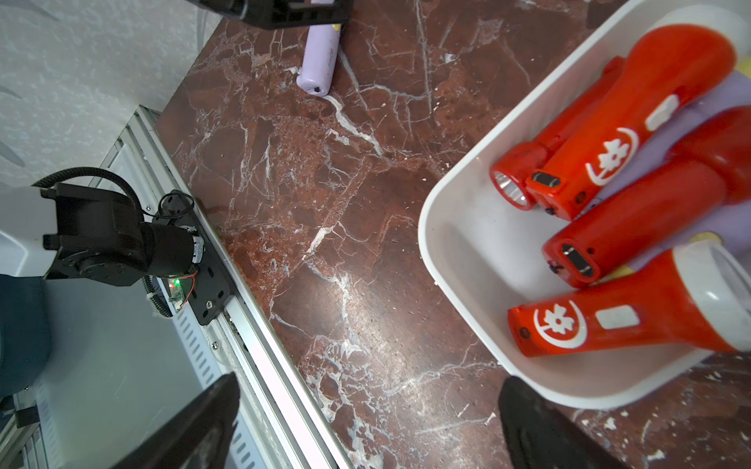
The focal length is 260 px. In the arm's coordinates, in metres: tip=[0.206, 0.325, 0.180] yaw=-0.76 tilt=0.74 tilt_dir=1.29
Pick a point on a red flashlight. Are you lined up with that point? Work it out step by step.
Red flashlight: at (622, 119)
Where the gripper would land if it went straight down: (437, 325)
Error right in the picture ≈ 0.124 m
Error up in the picture ≈ 0.126 m
Picture right, in the arm's axes = (cos(yaw), sin(yaw)) = (cos(-0.76), sin(-0.76)) = (0.725, -0.689)
Picture up, in the arm's axes = (-sin(yaw), cos(yaw)) = (0.689, 0.725)
Move = error right × picture right + error up × picture up = 0.124 × (0.725, -0.689) + 0.126 × (0.689, 0.725) = (0.177, 0.006) m
Goal = tip + move = (0.206, 0.325) + (0.177, 0.006) = (0.383, 0.331) m
Distance to move = √(0.177² + 0.006²) = 0.177 m
Lined up (within 0.02 m)? 0.177 ≥ 0.02, so no
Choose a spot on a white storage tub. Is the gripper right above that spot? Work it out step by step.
White storage tub: at (481, 240)
Where the gripper would land if it went straight down: (437, 325)
Error right in the picture ≈ 0.044 m
Error up in the picture ≈ 0.073 m
Picture right, in the arm's axes = (cos(yaw), sin(yaw)) = (cos(-0.76), sin(-0.76)) = (0.725, -0.689)
Picture up, in the arm's axes = (-sin(yaw), cos(yaw)) = (0.689, 0.725)
Move = error right × picture right + error up × picture up = 0.044 × (0.725, -0.689) + 0.073 × (0.689, 0.725) = (0.082, 0.023) m
Goal = tip + move = (0.206, 0.325) + (0.082, 0.023) = (0.288, 0.348) m
Distance to move = √(0.082² + 0.023²) = 0.085 m
Lined up (within 0.02 m)? 0.085 ≥ 0.02, so no
